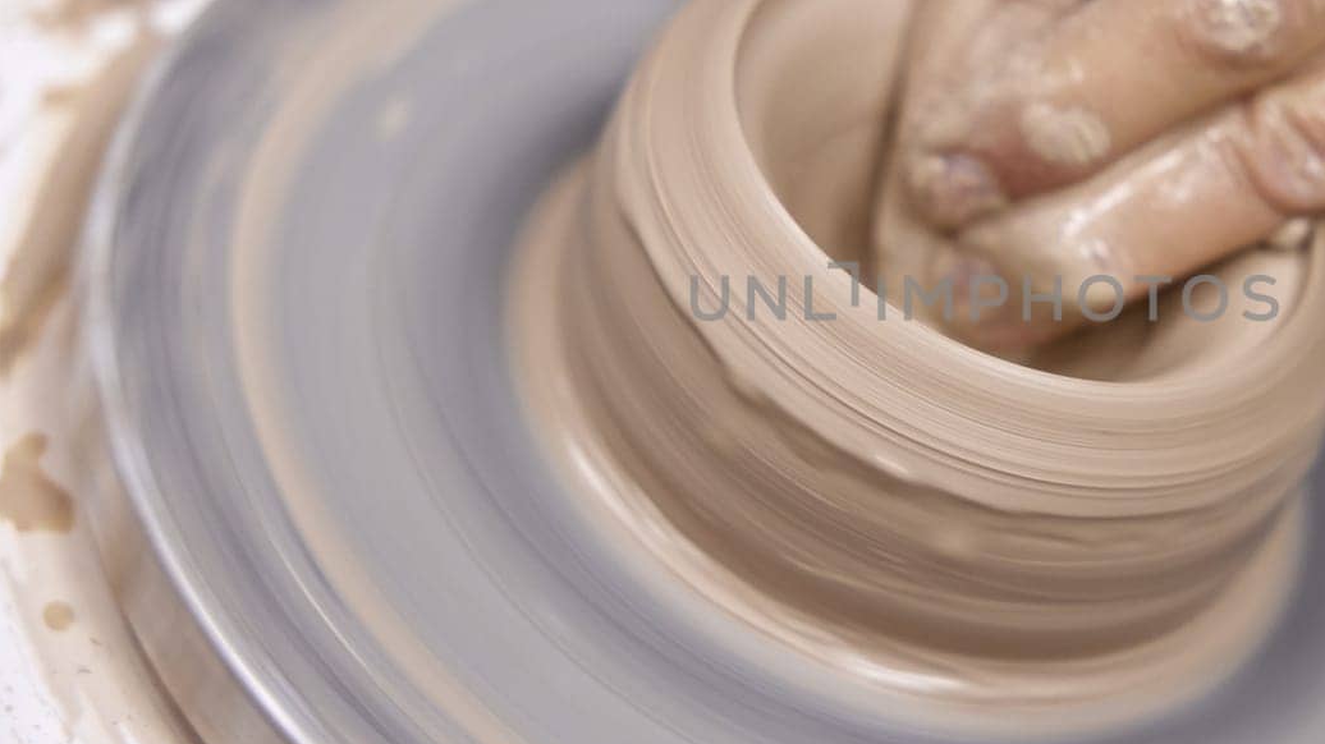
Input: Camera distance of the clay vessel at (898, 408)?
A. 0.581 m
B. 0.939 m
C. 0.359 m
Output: C
